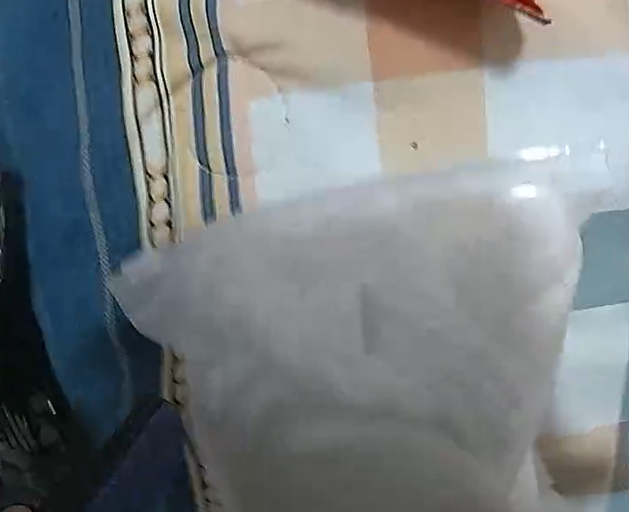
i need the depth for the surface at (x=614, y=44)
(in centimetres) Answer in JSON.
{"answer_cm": 13}

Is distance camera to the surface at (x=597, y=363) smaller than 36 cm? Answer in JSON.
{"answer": true}

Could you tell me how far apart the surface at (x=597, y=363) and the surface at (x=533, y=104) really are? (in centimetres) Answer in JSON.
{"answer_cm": 8}

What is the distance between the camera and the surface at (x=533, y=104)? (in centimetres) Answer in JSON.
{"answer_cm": 14}

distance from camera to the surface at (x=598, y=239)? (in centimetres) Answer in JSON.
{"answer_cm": 14}

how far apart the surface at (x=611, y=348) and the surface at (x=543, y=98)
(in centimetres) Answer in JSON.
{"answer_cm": 8}

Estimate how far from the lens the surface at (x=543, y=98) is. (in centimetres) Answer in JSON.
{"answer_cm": 14}

